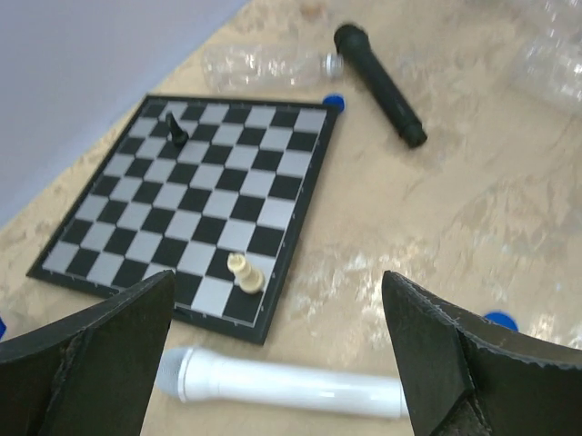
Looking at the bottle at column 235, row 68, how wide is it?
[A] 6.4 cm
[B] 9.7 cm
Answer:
[A]
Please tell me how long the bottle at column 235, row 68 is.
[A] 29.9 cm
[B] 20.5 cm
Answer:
[B]
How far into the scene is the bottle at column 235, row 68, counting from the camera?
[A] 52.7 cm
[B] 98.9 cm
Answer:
[A]
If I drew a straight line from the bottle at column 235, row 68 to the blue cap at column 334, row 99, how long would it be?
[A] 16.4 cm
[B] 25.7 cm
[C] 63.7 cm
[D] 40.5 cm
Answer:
[A]
